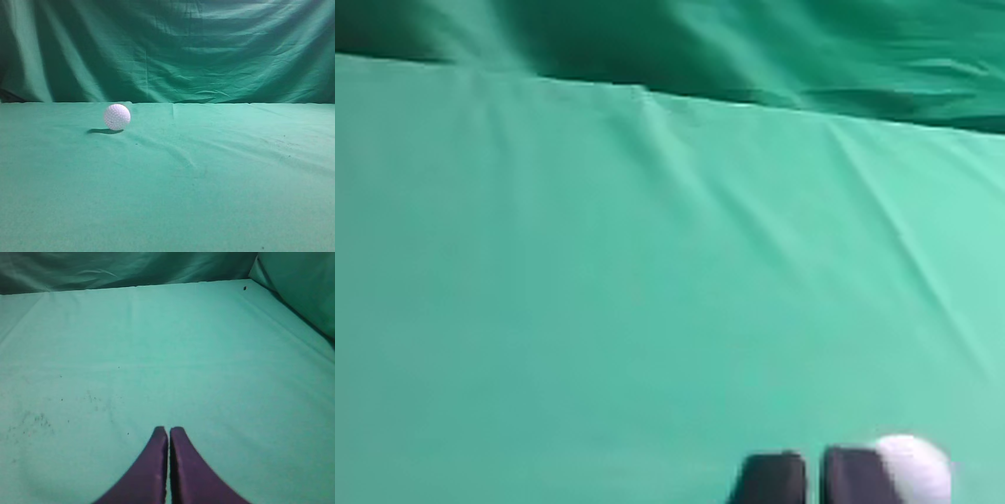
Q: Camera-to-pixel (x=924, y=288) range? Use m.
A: 0.608 m
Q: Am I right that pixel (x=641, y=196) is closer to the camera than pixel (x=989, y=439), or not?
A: Nope
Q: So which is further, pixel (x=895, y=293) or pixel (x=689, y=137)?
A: Pixel (x=689, y=137)
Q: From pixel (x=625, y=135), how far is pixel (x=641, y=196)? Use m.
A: 0.074 m
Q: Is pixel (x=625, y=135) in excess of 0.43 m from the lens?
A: Yep
